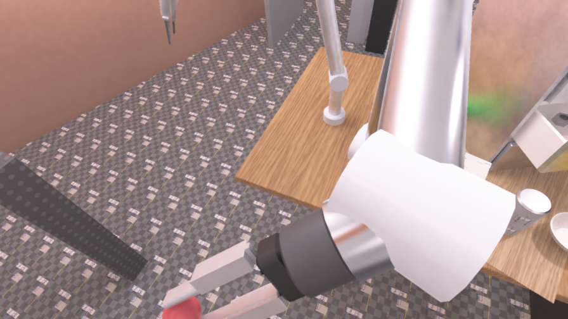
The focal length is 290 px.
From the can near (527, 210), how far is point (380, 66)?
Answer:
I get 74.1 centimetres.
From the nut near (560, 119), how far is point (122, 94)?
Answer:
I get 280.5 centimetres.
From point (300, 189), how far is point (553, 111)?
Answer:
I get 71.1 centimetres.
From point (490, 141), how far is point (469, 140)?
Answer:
I get 8.8 centimetres.
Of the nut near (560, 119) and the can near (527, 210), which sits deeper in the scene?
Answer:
My answer is the nut.
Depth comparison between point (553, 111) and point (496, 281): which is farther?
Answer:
Point (496, 281) is the more distant one.
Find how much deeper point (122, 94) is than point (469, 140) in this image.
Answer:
Roughly 165.1 centimetres farther from the camera.
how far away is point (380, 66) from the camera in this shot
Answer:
That's 116.3 centimetres.
